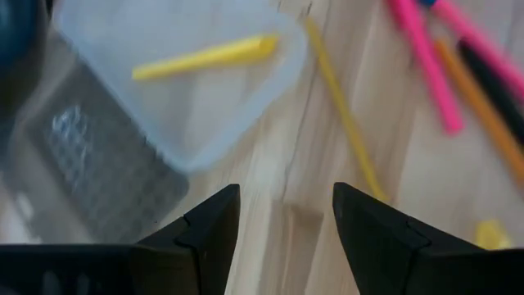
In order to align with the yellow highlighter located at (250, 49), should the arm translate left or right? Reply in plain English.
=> To line up with the yellow highlighter located at (250, 49), the gripper must shift left.
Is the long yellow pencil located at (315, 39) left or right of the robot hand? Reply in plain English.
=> The lateral correction needed for the long yellow pencil located at (315, 39) is to the right.
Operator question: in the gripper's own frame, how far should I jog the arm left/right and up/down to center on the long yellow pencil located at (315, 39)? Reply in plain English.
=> The in-plane displacement from the gripper axis to the long yellow pencil located at (315, 39) amounts to 3.1 centimetres to the right and 6.6 centimetres up.
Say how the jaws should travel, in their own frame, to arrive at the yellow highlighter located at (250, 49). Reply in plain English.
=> The fingertips will meet the yellow highlighter located at (250, 49) after a gripper-frame move of 2.2 centimetres to the left, 5.9 centimetres up and 13.0 centimetres forward.
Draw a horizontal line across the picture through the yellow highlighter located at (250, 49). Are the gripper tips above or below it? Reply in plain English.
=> In the picture, the gripper tips are below the yellow highlighter located at (250, 49).
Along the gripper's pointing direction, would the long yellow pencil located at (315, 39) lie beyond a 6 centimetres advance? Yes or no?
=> Yes.
